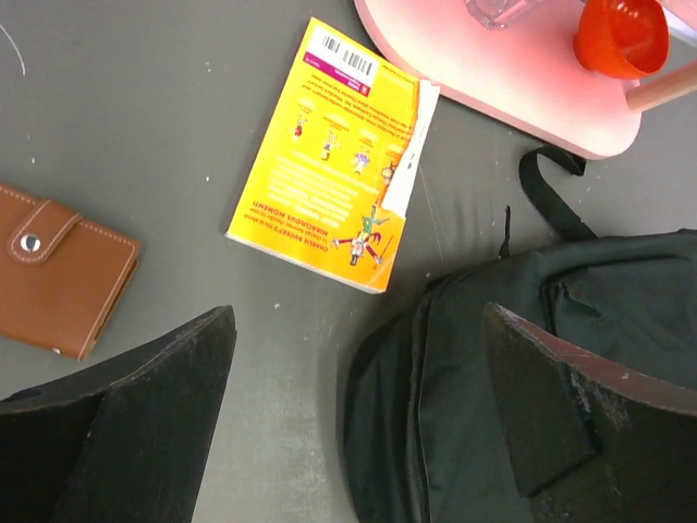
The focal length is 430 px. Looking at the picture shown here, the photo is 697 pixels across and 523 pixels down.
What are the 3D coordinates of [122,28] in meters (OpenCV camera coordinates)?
(-0.162, -0.164, 0.295)

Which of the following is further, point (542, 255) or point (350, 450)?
point (542, 255)

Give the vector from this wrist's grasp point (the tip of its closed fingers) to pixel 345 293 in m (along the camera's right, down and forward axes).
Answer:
(-0.008, 0.007, 0.202)

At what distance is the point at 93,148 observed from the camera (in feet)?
0.919

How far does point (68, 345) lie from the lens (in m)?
0.251

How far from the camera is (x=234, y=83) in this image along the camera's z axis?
0.326m

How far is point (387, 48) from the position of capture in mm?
367

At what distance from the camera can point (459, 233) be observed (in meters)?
0.410

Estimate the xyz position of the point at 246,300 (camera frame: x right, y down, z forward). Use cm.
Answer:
(-7.9, 2.8, 31.5)

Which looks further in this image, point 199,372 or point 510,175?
point 510,175

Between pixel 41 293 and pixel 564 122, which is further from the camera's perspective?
pixel 564 122

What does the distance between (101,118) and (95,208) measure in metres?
0.062

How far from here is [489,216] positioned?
0.430 metres

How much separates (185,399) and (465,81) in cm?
38.4

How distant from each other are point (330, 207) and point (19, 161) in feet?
0.670

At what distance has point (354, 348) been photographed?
13.78 inches

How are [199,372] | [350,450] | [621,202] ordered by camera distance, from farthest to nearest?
1. [621,202]
2. [350,450]
3. [199,372]

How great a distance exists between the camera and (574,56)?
1.553ft

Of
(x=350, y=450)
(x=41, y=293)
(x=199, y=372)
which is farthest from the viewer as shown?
(x=350, y=450)

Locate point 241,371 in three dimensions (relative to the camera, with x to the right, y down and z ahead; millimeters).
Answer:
(-82, 79, 309)

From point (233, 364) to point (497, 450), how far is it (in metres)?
0.218

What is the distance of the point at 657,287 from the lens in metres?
0.438

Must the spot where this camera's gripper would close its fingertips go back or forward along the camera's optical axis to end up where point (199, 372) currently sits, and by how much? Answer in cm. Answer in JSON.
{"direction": "back", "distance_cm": 3.2}

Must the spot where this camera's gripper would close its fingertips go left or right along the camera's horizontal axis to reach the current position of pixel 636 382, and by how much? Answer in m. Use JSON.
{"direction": "right", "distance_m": 0.054}

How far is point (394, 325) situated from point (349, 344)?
44 millimetres

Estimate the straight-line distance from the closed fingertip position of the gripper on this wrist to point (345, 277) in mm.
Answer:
183

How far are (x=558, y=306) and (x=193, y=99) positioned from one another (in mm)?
345
